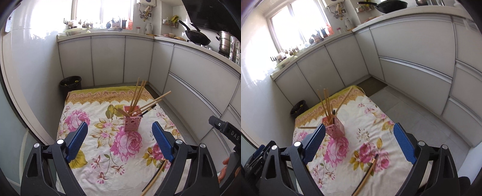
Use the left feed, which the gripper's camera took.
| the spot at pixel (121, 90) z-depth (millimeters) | 703 |
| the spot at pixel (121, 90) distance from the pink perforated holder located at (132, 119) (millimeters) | 356 |
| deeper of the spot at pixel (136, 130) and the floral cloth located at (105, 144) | spot at pixel (136, 130) |
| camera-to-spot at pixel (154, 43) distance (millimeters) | 1030 |
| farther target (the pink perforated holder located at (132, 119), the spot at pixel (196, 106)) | spot at pixel (196, 106) |
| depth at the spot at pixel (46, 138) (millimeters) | 338 |
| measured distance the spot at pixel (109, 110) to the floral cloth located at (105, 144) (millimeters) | 215 |
